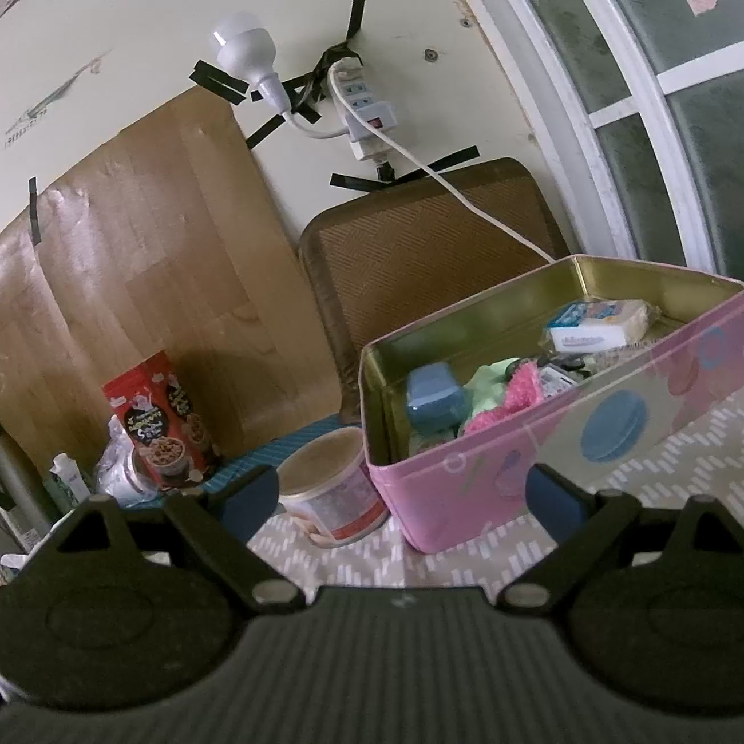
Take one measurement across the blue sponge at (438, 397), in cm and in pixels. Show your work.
True span: about 5.1 cm
Endpoints: (406, 406), (467, 390)
Span in the image = sqrt((467 - 406)^2 + (406 - 390)^2) = 63 px
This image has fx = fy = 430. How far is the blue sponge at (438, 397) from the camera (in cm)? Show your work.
Distance = focal length * true span / span in the image = 430 * 5.1 / 63 = 34.8 cm
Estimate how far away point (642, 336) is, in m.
0.356
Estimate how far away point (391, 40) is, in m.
0.502
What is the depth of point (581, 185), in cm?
55.7
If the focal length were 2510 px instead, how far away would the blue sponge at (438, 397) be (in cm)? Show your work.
Distance = focal length * true span / span in the image = 2510 * 5.1 / 63 = 203.2 cm
